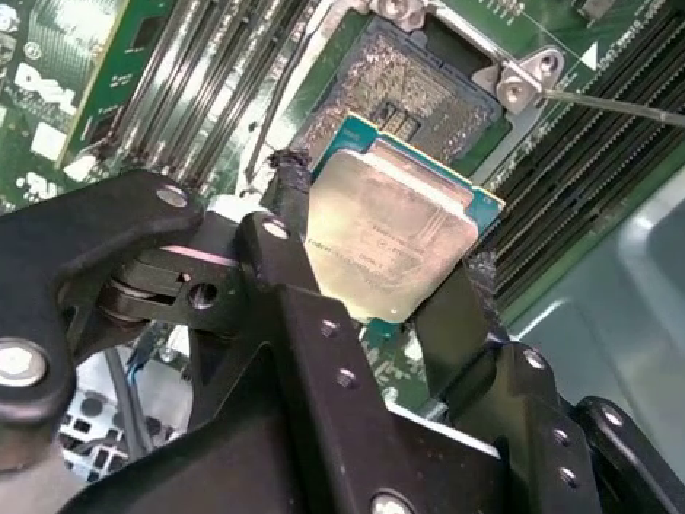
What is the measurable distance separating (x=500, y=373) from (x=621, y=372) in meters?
0.087

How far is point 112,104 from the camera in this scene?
0.176m

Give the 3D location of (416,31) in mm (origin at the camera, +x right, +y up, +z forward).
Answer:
(22, 68, 176)

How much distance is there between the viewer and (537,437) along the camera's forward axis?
0.297 feet

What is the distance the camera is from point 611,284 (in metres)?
0.205

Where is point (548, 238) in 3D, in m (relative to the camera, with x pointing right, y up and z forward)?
(0.076, 0.007, 0.214)

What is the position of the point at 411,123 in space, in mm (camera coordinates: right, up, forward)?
(23, 44, 192)

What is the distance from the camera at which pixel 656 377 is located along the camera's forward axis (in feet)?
0.558

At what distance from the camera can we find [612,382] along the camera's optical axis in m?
0.182

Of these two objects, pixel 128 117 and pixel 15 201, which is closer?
pixel 128 117

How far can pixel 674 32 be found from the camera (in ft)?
0.579

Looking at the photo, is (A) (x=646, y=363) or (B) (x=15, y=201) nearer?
(A) (x=646, y=363)

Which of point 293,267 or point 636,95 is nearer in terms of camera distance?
point 293,267

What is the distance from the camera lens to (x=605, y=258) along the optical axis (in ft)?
0.699

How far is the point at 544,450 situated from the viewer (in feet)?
0.288

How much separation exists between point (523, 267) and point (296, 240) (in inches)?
5.32

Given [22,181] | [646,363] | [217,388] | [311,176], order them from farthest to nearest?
1. [22,181]
2. [646,363]
3. [311,176]
4. [217,388]

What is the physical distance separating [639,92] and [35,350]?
18.5cm

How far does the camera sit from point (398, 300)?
156mm

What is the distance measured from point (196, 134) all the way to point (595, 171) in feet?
0.443

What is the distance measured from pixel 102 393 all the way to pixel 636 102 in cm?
26.6

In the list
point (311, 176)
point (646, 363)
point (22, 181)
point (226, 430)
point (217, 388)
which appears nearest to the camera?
point (226, 430)

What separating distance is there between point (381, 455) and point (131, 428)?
0.581 feet
